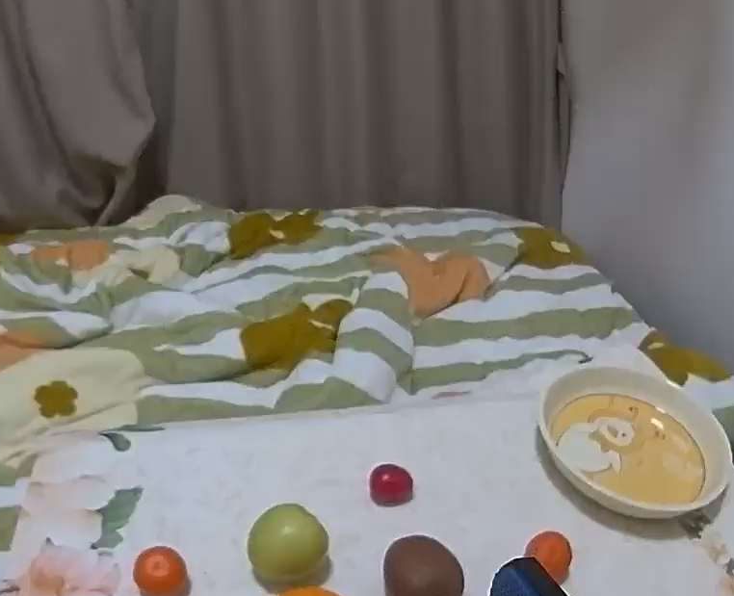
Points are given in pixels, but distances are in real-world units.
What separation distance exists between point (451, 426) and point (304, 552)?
0.219 meters

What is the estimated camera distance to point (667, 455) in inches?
19.72

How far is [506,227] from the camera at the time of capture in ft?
4.752

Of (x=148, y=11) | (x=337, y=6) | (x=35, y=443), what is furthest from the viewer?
(x=337, y=6)

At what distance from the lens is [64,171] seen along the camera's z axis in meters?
1.353

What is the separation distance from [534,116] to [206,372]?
120.6cm

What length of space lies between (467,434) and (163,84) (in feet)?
4.032

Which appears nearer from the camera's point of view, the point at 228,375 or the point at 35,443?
the point at 35,443

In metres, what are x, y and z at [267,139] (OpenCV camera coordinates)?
(-0.253, -0.432, 1.544)

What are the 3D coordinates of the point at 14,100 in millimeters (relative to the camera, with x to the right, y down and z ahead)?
(-814, -516, 1201)

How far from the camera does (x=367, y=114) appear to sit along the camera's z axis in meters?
1.533

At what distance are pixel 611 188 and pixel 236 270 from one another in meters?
0.936

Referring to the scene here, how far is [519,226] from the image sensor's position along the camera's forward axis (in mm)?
1460

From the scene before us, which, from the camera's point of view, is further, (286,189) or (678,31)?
(286,189)

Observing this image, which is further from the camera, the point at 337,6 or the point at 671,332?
the point at 337,6

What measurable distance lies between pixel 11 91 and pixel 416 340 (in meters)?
1.100

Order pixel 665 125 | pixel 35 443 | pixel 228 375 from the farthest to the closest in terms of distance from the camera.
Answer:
pixel 665 125 → pixel 228 375 → pixel 35 443

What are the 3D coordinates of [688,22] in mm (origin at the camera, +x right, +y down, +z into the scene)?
(685, -580, 998)

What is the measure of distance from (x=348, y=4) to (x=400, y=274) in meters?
0.760

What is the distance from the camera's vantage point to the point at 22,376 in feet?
2.589

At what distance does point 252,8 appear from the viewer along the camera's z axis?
4.498ft

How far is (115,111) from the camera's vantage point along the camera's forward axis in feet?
4.178

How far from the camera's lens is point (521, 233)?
1406 mm
